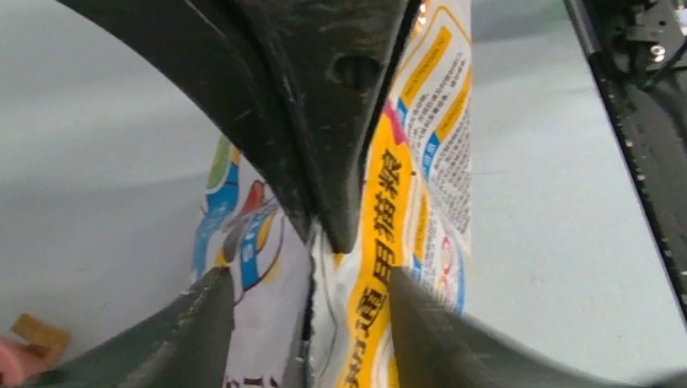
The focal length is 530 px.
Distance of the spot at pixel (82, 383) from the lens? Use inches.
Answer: approx. 2.7 in
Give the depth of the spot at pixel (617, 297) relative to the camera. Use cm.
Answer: approx. 41.1 cm
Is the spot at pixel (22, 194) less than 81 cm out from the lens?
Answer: yes
